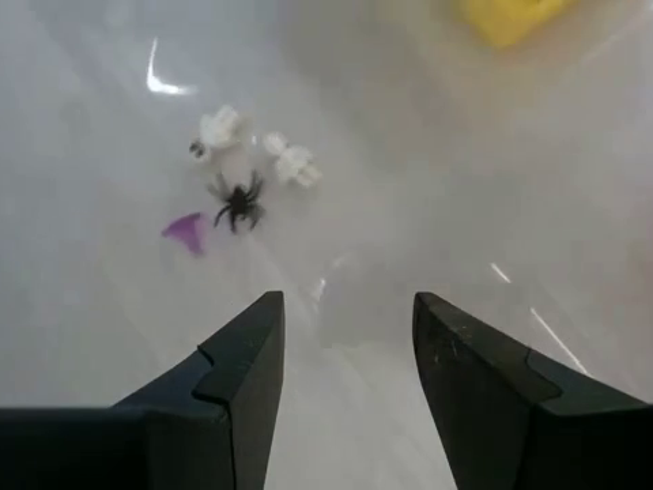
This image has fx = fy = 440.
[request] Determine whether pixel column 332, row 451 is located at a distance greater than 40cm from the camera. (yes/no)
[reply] no
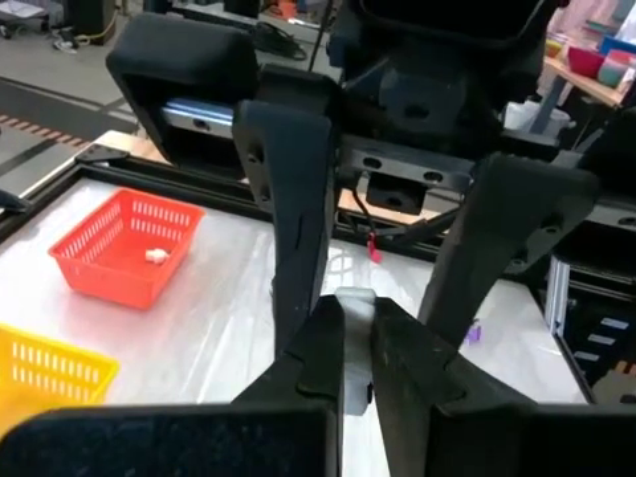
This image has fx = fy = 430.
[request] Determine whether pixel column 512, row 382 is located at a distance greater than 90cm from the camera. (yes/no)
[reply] no
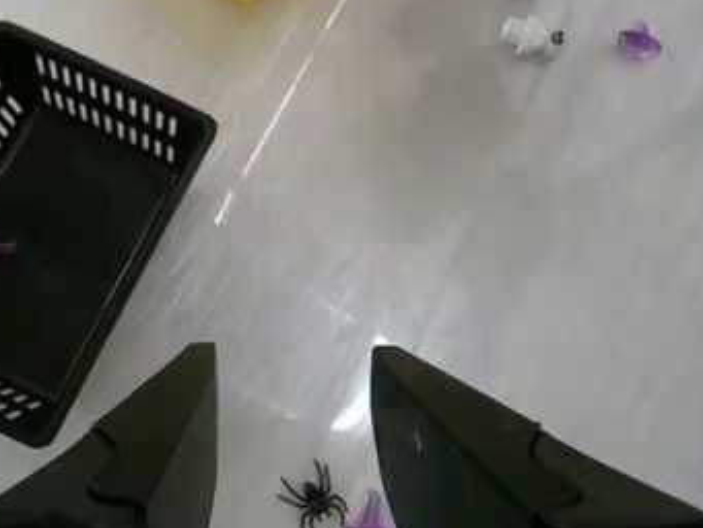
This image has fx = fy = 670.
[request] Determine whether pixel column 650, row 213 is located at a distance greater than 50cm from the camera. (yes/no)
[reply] no
